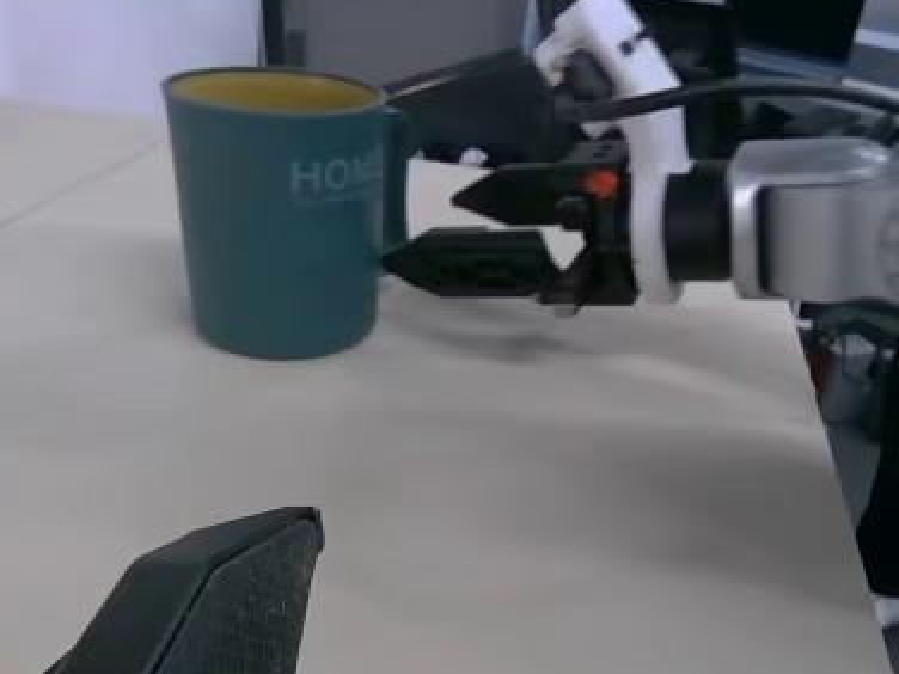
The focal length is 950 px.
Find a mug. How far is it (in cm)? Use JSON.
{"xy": [285, 156], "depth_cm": 33.6}
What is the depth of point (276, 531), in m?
0.091
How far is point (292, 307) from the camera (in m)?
0.370
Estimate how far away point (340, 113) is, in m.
0.339
